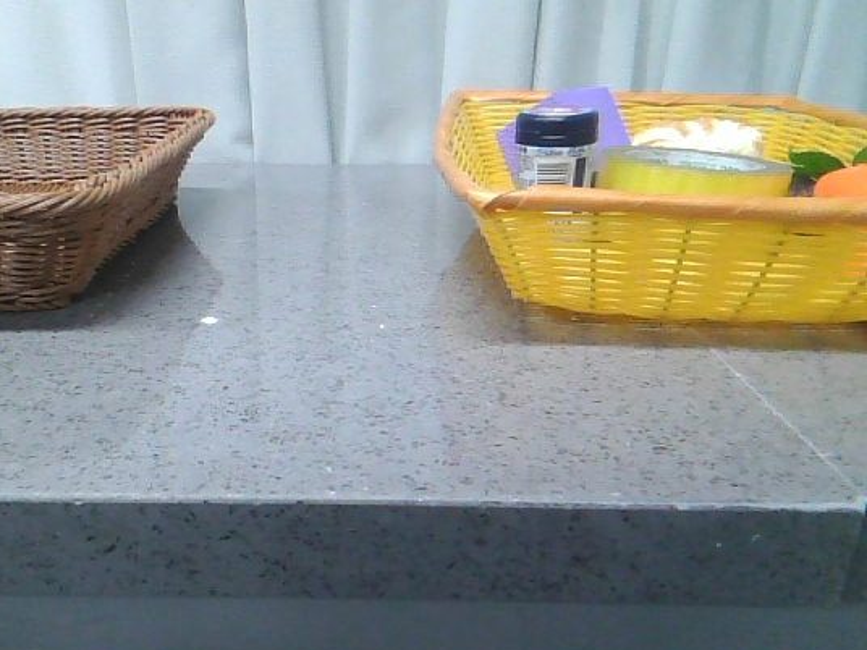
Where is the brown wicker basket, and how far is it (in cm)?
(105, 168), 65.8 cm
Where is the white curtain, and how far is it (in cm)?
(274, 83), 80.0 cm
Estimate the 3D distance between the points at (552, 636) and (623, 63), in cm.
70.3
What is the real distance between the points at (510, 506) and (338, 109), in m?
0.680
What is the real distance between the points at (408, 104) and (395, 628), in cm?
65.7
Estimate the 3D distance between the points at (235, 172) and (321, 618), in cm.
64.4
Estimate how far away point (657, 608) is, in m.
0.291
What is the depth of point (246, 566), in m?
0.261
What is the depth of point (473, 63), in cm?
79.3
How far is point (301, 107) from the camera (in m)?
0.811
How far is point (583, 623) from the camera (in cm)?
29.3
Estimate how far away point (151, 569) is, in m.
0.262
